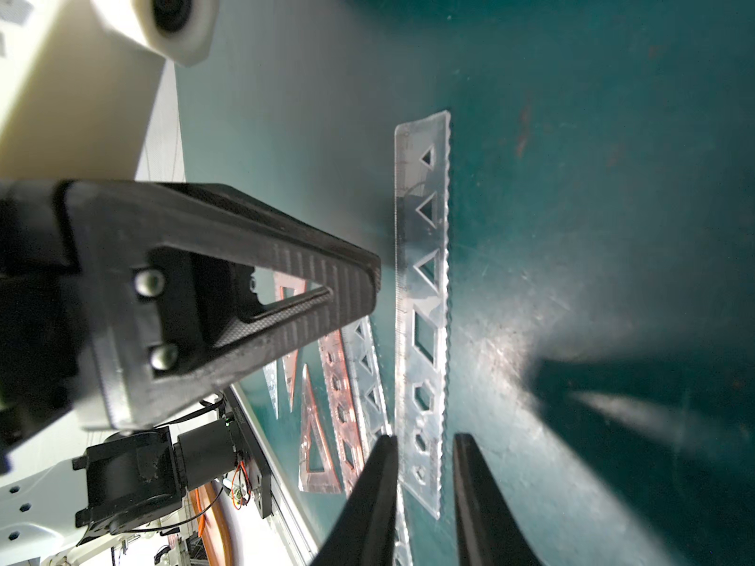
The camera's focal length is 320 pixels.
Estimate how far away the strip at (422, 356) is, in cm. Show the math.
Actual size ~ 16.0 cm
Edge pixels: (422, 120), (422, 504)
Size in pixels = 504 - 120 = 384 px
Distance from the camera = focal length * actual size / size in pixels = 320 * 16.0 / 384 = 13.3 cm
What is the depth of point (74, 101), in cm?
8.3
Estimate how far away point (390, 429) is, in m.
0.16
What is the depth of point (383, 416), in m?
0.16
